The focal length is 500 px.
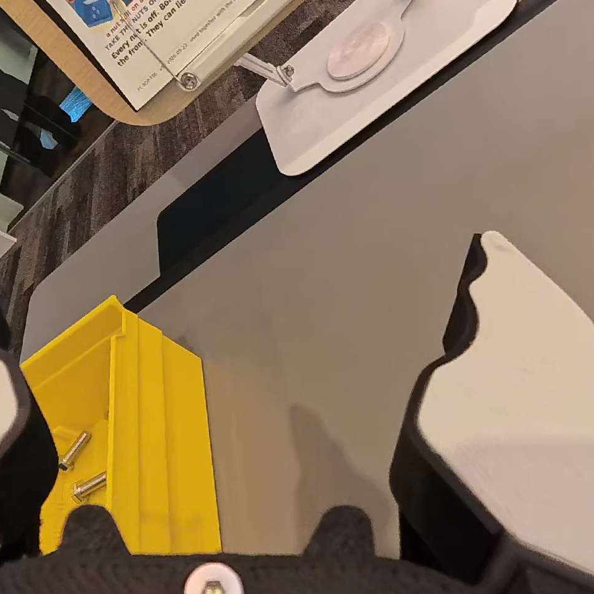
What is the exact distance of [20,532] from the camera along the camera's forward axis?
0.072 meters

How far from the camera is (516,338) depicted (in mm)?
93

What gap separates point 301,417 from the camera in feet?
1.127

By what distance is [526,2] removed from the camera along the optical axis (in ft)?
1.208

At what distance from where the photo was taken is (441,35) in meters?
0.399

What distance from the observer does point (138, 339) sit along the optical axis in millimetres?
354

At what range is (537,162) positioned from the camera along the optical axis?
0.317m

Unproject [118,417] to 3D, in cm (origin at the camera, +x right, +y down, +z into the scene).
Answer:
(-11.3, 7.2, 30.3)

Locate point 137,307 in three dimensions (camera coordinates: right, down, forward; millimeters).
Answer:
(-173, 8, 511)

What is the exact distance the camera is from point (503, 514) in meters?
0.068

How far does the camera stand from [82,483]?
1.384 feet
